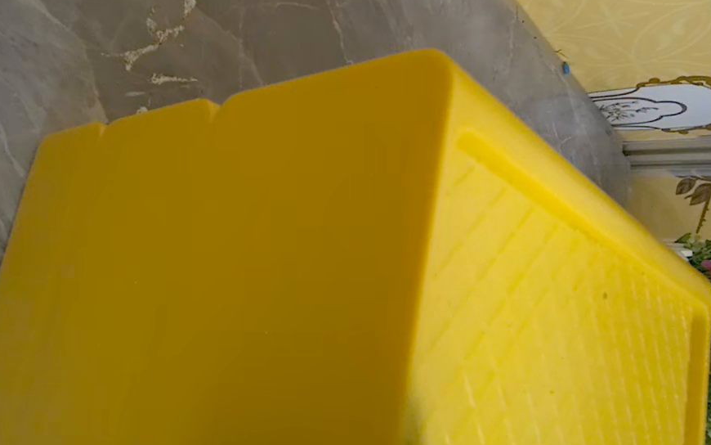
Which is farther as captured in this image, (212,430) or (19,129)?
(19,129)

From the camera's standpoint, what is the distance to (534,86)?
643 mm

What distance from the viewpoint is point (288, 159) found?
11.6 cm

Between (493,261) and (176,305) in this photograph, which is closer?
(493,261)

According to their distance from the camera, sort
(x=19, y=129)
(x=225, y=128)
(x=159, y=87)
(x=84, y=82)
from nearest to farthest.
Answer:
(x=225, y=128) < (x=19, y=129) < (x=84, y=82) < (x=159, y=87)

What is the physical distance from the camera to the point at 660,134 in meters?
0.868

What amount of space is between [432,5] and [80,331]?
1.369 feet

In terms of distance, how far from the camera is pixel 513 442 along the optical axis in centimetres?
11.7

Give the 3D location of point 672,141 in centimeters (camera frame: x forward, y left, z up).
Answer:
(86.9, -45.1, 11.5)

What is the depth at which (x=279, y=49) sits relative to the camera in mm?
357

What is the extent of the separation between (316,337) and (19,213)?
202 mm

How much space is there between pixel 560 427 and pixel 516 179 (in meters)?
0.057

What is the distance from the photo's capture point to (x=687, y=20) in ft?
2.039

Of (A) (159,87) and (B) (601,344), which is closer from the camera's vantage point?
(B) (601,344)

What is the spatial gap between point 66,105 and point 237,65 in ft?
0.366

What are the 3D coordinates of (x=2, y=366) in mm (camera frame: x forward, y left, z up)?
(197, 136, -52)

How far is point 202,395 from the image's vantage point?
114 mm

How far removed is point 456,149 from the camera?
3.80 inches

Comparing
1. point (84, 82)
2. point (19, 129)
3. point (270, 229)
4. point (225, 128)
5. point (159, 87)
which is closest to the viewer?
point (270, 229)

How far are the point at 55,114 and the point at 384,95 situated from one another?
0.700ft

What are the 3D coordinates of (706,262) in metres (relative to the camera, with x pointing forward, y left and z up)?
(0.650, -0.365, -0.037)

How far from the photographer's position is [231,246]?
12.2 centimetres

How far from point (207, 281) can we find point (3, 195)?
0.170 m
